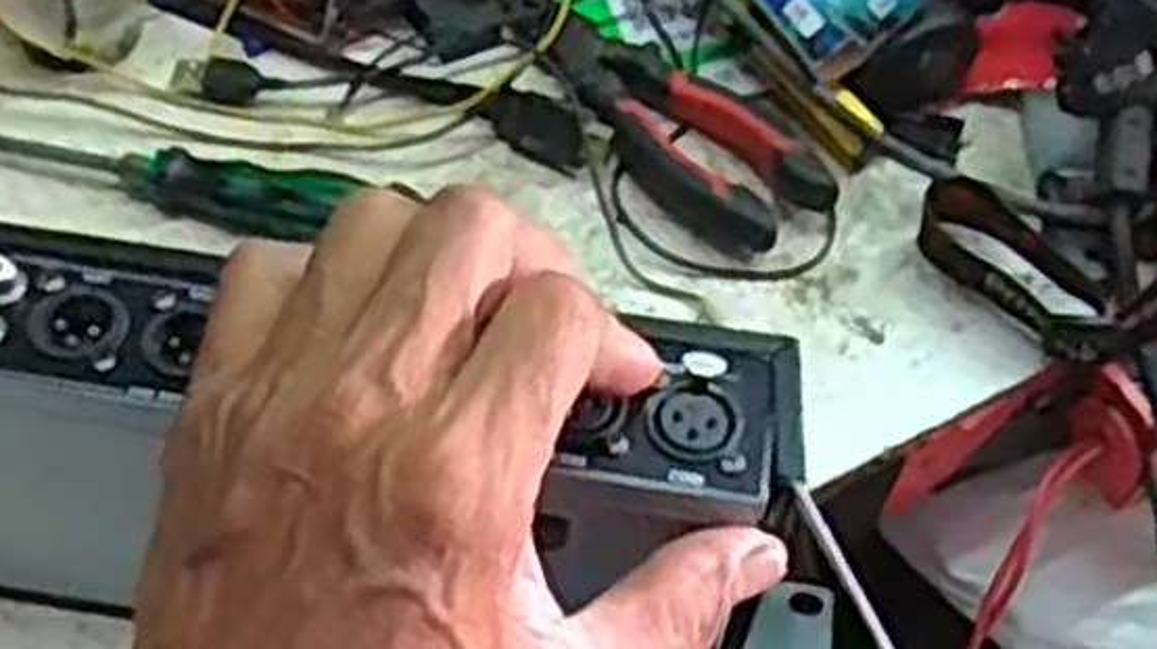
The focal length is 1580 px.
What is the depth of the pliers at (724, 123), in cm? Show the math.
Opposite edges: (570, 17), (829, 212)
True size parallel to the image plane: about 11.5 cm
Size in the image = sqrt((829 - 570)^2 + (212 - 17)^2) = 324 px
Distance = focal length * true size / size in the image = 1580 * 11.5 / 324 = 56.1 cm
